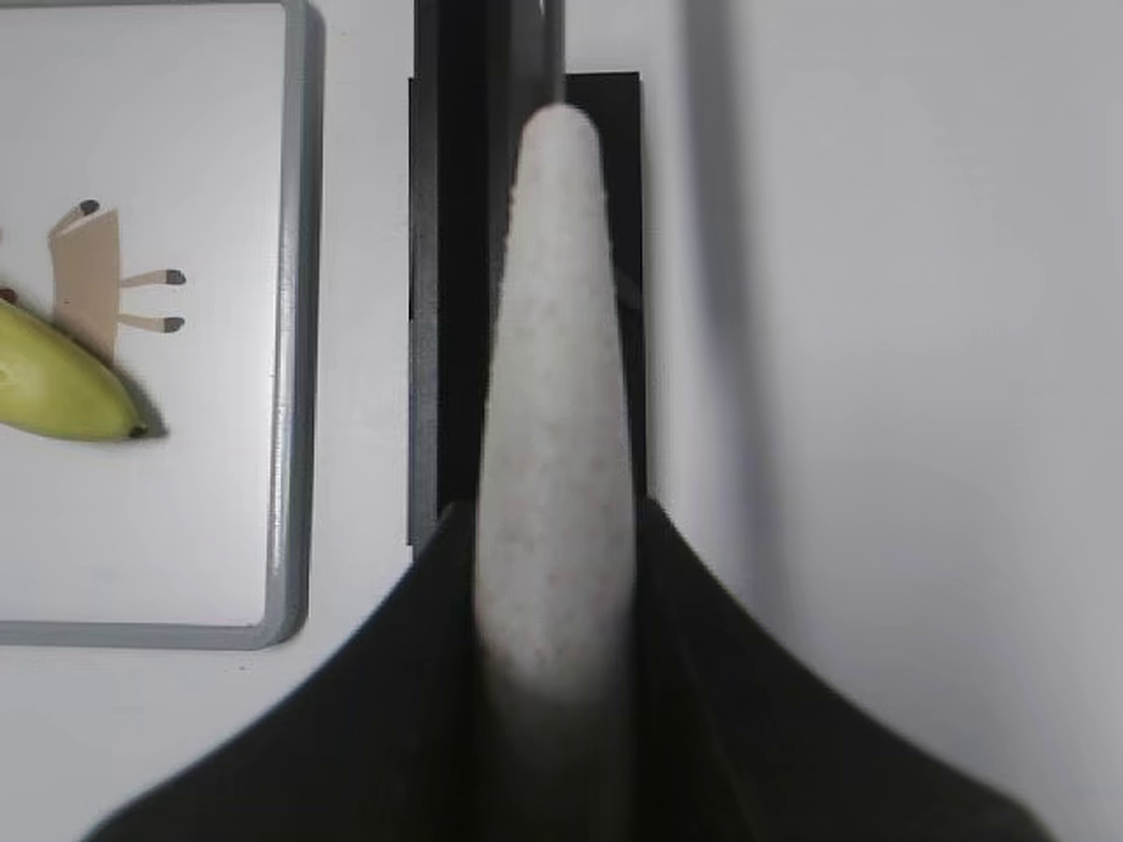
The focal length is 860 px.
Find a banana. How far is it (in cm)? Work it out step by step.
Pixel: (60, 393)
Edge pixels: (32, 432), (82, 350)
Apparent size = √((82 − 32)² + (432 − 350)²) = 96 px
Actual size ≈ 2.9 cm
Depth = focal length × actual size ÷ apparent size = 860 × 2.9 ÷ 96 = 26.0 cm
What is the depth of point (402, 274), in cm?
29.0
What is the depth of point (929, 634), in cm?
27.4
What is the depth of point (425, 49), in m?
0.166
